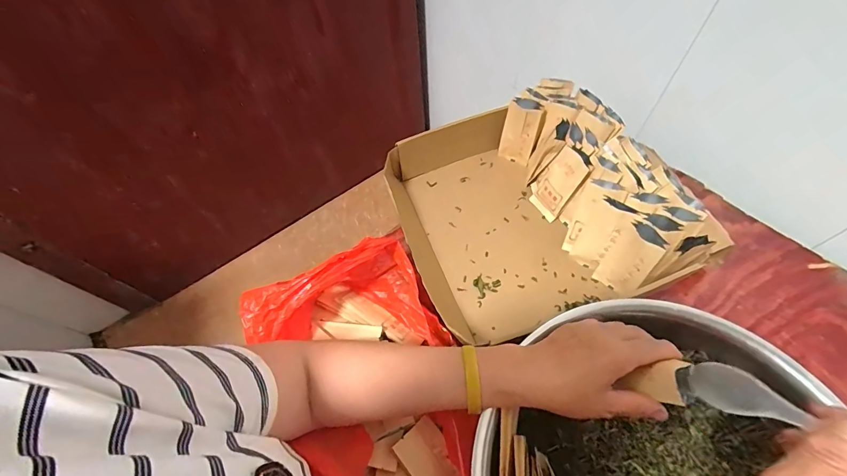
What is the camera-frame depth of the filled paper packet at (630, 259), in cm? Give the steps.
Opposite edges: (635, 225), (601, 282)
Physical size across the view ≈ 8.3 cm
Size in the image = √((635 - 601)² + (282 - 225)²) = 66 px
Focal length ≈ 370 px
Distance from the camera = focal length × physical size / size in the image = 370 × 8.3 / 66 = 46.5 cm
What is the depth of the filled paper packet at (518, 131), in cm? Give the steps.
Opposite edges: (531, 99), (511, 161)
Physical size across the view ≈ 10.2 cm
Size in the image = √((531 - 511)² + (161 - 99)²) = 65 px
Distance from the camera = focal length × physical size / size in the image = 370 × 10.2 / 65 = 58.1 cm
